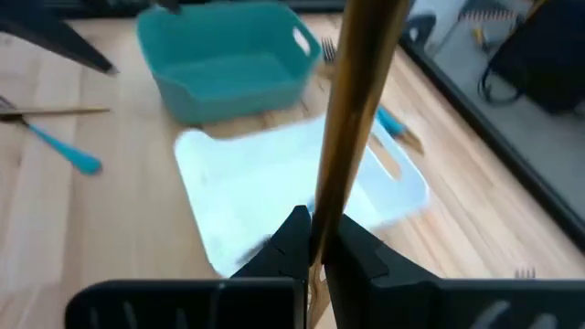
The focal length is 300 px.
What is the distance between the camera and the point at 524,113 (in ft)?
6.354

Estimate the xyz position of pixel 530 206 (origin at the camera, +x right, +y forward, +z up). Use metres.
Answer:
(0.308, 0.377, -0.051)

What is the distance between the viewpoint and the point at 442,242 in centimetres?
32.4

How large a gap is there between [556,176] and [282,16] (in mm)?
1935

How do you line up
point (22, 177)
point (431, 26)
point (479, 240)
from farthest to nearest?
point (431, 26), point (479, 240), point (22, 177)

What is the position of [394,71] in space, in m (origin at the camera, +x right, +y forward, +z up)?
(0.178, 0.510, 0.164)

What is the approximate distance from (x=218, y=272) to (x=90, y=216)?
13.6cm

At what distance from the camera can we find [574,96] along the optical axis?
5.901ft

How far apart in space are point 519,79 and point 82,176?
251.4 cm

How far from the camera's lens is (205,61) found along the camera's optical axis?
430 mm

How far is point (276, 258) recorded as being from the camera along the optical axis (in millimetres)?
66

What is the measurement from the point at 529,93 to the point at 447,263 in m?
2.279

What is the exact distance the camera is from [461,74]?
2.119 metres

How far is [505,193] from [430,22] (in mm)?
364

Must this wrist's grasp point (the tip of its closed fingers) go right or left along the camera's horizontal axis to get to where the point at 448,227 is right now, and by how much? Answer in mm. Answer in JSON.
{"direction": "right", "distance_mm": 169}

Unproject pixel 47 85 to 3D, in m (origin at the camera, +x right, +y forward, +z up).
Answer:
(-0.305, 0.366, 0.101)

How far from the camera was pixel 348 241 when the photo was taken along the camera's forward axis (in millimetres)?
77

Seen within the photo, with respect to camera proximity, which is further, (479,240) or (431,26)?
(431,26)

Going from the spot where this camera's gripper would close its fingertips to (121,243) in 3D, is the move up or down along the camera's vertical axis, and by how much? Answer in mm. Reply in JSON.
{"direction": "down", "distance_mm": 52}

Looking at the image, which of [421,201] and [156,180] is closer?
[421,201]

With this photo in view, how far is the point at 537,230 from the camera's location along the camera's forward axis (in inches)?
14.00

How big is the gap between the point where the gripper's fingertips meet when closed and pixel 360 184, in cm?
24.4

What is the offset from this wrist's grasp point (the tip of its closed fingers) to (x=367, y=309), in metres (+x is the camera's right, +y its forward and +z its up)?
(0.006, -0.047, -0.012)

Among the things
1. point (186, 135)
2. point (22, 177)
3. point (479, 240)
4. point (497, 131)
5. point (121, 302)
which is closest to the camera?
point (121, 302)

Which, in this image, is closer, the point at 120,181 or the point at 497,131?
the point at 120,181

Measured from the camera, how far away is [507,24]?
9.106ft
